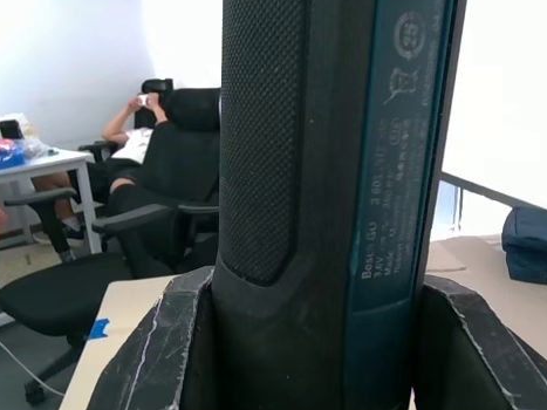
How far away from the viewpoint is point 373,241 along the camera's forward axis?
0.064 meters

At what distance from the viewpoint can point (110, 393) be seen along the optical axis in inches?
2.32

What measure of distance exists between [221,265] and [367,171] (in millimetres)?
29

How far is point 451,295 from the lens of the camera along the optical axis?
0.242 feet

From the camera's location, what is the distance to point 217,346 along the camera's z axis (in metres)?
0.078

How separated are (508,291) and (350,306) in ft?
1.896

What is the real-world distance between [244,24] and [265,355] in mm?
49

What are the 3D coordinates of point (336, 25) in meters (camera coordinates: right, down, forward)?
(0.008, -0.022, 0.057)

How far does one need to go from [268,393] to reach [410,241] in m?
0.033

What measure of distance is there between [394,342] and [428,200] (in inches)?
0.93

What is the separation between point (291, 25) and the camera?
0.195ft

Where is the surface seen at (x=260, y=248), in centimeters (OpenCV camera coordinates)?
(-0.2, 0.6, 6.7)

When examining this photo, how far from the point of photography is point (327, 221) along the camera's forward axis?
62 millimetres

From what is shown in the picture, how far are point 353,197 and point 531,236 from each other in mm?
598

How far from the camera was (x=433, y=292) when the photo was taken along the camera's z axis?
7.6 cm

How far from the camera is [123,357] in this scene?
64 mm

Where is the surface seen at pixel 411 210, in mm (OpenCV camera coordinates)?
(20, 1, 66)

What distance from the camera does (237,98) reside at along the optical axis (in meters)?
0.067
